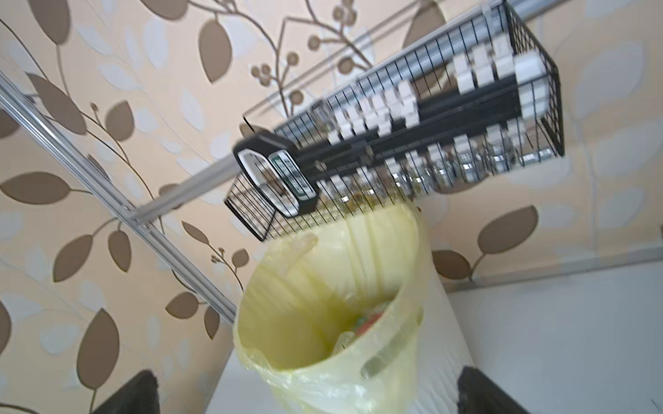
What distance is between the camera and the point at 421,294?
0.975ft

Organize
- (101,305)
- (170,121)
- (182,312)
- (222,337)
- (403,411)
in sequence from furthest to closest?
(222,337)
(182,312)
(101,305)
(170,121)
(403,411)

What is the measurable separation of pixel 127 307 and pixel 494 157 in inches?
30.96

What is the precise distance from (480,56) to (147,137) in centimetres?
59.0

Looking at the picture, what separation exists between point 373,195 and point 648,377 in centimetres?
39.2

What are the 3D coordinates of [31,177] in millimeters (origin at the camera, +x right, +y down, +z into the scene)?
(-638, -59, 585)

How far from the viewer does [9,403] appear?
474 millimetres

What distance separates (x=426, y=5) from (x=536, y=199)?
1.052 ft

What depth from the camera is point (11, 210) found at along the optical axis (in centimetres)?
54.4

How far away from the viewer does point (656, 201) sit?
1.549ft

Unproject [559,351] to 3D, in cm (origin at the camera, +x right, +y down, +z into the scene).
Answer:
(32.2, 19.3, 45.4)

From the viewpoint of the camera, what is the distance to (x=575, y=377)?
42.3cm

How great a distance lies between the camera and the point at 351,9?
15.76 inches

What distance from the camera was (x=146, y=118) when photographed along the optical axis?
0.559 meters

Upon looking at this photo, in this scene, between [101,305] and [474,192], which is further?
[101,305]

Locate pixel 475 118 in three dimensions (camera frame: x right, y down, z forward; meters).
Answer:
(0.126, -0.073, 0.284)

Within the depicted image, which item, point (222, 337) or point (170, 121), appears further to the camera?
point (222, 337)

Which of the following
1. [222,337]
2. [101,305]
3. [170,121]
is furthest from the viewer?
[222,337]

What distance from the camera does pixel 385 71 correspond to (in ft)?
1.354

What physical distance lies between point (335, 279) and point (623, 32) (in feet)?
1.529

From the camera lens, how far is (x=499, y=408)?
7.9 cm

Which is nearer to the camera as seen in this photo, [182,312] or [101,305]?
[101,305]
